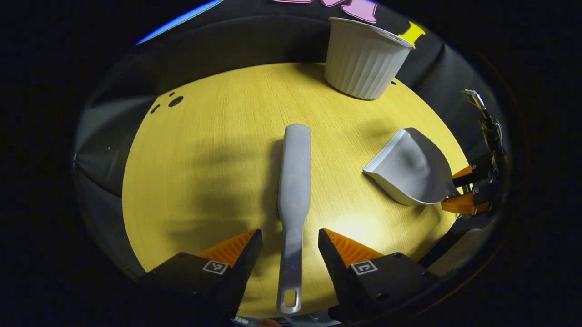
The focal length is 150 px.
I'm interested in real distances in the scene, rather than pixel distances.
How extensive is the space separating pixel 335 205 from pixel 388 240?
0.12 metres

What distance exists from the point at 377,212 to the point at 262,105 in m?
0.30

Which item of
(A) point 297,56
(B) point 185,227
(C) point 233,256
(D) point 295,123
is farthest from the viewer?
(A) point 297,56

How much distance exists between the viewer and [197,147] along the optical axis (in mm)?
213

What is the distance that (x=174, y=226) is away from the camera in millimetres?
153

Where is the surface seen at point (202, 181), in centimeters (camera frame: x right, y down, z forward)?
(-13.0, 2.6, 18.8)

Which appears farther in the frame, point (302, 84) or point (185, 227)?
point (302, 84)

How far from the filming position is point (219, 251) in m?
0.08

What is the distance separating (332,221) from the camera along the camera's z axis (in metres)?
0.18

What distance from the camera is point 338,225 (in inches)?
6.94

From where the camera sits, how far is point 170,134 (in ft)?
0.72

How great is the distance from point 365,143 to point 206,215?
29.2cm

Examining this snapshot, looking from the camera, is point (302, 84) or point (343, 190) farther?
point (302, 84)

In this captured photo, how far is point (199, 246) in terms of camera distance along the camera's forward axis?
0.483 ft

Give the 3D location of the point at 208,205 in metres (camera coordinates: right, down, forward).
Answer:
(-0.115, 0.064, 0.175)

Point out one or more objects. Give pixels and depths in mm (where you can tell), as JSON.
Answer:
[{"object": "desk", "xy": [204, 181], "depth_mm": 188}, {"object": "bin", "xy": [363, 59]}]

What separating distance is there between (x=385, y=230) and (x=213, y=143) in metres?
0.32

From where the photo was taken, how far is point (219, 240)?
6.13 inches
